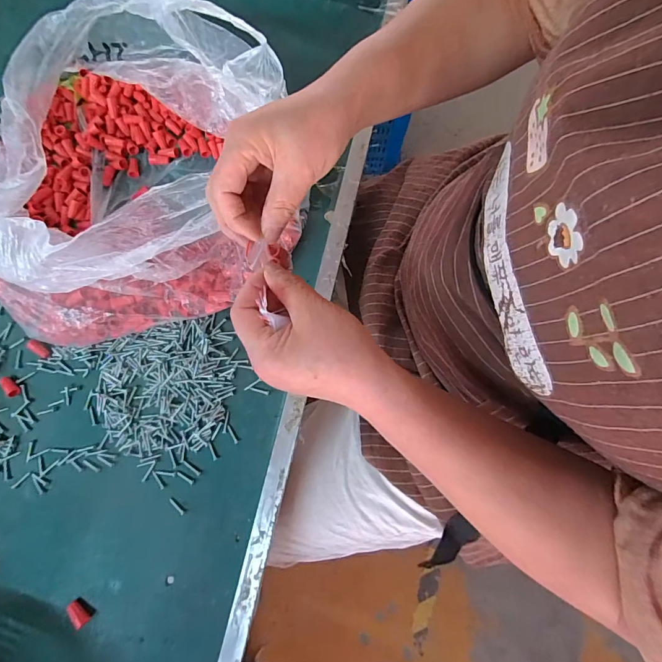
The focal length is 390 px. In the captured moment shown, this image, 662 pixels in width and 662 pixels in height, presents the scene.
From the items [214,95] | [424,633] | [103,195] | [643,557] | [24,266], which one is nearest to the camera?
[643,557]

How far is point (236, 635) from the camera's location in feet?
1.275

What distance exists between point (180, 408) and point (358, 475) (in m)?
0.197

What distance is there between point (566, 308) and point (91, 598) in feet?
1.544

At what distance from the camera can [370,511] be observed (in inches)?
16.65

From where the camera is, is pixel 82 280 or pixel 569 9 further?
pixel 82 280

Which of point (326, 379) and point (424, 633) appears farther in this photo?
point (424, 633)

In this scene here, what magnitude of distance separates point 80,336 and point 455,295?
0.360 m

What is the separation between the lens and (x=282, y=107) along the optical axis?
0.245m

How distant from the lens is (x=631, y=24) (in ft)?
0.558

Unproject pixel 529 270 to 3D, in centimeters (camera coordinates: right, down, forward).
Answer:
(11.5, -3.7, 23.3)

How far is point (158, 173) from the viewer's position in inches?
17.18

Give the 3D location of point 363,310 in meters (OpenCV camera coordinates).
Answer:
(0.035, -0.025, 0.447)

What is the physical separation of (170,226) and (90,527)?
1.007 ft

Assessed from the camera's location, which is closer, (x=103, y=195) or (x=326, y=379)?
(x=326, y=379)

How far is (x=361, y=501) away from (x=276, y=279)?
26.5 centimetres

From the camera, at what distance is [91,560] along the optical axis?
391 mm

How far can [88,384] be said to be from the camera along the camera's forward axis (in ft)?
1.331

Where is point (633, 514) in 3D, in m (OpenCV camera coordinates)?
(0.170, 0.102, 0.244)

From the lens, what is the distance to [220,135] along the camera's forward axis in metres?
0.422

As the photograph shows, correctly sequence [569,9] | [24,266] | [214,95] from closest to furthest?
1. [569,9]
2. [24,266]
3. [214,95]

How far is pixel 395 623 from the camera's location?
3.604 ft

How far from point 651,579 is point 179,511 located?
358 mm
